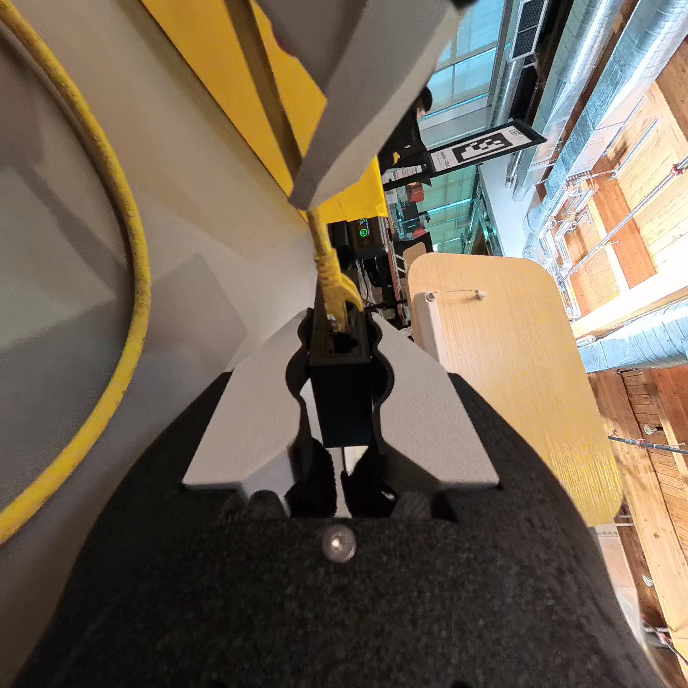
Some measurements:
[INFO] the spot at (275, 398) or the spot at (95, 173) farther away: the spot at (95, 173)
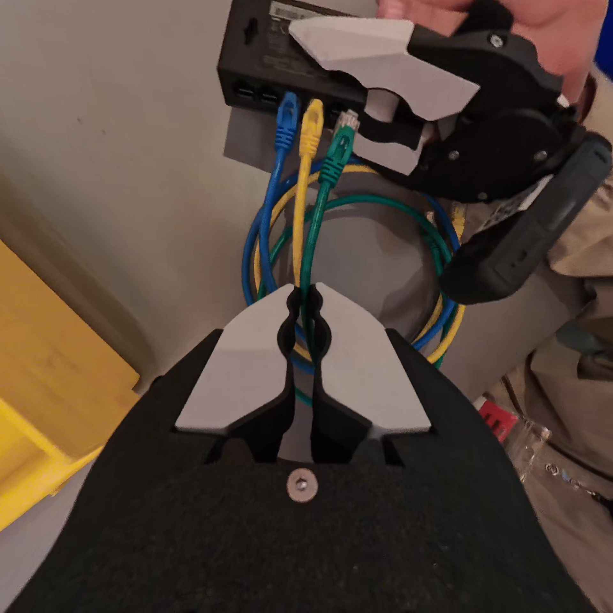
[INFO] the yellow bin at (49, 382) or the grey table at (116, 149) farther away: the grey table
